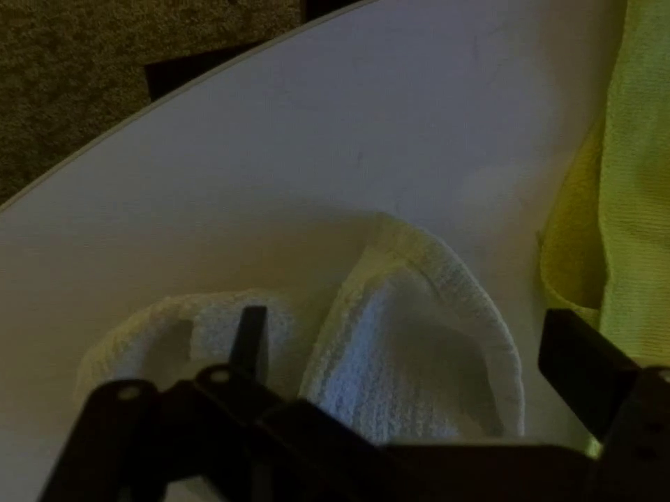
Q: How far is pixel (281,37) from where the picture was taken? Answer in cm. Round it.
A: 21 cm
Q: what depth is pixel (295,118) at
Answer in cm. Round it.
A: 21 cm
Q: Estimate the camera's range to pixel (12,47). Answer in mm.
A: 932 mm
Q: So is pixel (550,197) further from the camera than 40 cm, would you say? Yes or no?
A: no
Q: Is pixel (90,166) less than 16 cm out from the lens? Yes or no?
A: no
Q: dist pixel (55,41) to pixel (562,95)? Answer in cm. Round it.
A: 100 cm
